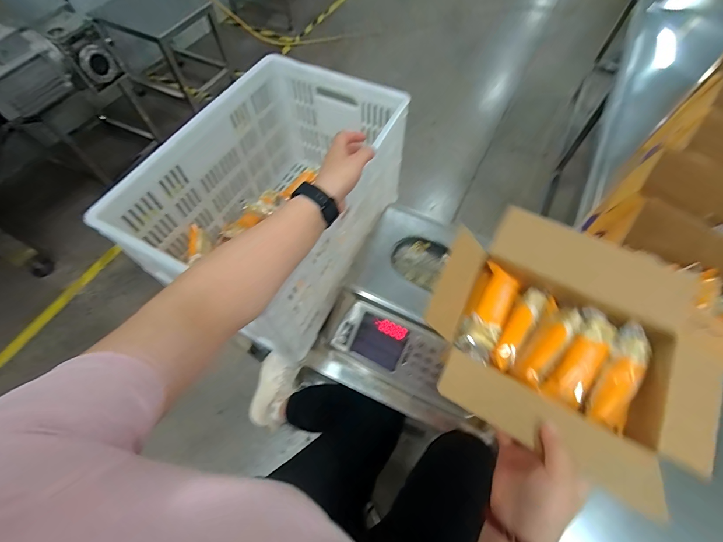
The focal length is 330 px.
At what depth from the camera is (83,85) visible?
1.06 metres

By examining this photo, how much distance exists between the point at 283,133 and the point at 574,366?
69.7cm

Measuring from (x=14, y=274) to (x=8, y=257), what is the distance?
0.215 ft

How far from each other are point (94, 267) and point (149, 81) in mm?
1097

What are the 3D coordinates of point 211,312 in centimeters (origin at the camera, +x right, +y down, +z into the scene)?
(-15.4, 4.2, 33.6)

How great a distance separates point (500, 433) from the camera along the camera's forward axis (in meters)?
0.33

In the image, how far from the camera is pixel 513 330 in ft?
1.30

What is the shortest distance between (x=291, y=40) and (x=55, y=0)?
1126 mm

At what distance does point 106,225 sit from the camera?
1.462 feet

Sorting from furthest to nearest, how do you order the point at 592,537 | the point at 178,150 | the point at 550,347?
the point at 592,537
the point at 178,150
the point at 550,347

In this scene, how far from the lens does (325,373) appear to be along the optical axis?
637 millimetres

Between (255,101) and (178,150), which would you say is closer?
(178,150)

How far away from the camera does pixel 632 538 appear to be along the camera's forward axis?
1.811 feet

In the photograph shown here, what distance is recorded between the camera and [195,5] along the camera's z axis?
66.80 inches

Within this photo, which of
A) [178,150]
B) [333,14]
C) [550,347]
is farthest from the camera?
[333,14]

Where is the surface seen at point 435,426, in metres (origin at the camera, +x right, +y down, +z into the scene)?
(0.134, 0.281, 0.589)

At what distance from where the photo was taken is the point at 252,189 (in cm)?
73.2

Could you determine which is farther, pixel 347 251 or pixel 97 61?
pixel 97 61

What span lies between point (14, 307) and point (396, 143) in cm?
158.2

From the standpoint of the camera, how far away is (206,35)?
1.89 meters

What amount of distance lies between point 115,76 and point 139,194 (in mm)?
977

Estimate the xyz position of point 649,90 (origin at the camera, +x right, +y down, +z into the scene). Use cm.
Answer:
(130.2, -81.9, 147.4)

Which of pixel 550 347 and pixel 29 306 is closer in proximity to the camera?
pixel 550 347
